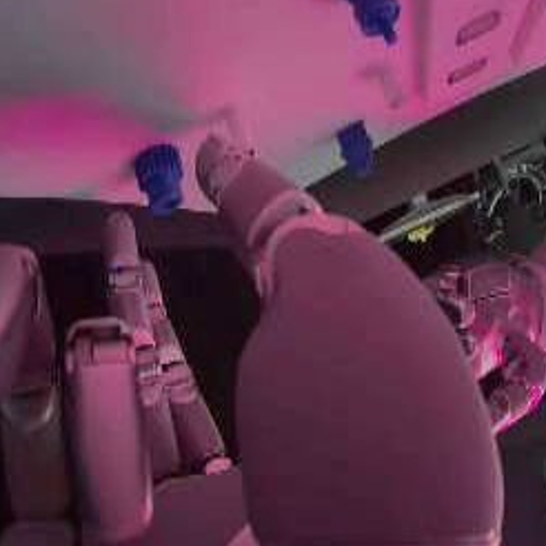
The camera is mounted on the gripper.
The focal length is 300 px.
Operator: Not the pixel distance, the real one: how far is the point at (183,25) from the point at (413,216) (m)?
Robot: 1.591 metres
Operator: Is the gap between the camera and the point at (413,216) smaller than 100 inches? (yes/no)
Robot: yes
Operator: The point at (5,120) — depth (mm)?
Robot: 65 millimetres
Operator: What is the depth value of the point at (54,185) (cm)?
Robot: 10.7 centimetres
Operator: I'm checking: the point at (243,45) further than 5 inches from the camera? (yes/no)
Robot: no
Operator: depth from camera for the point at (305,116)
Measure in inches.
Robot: 6.0 inches
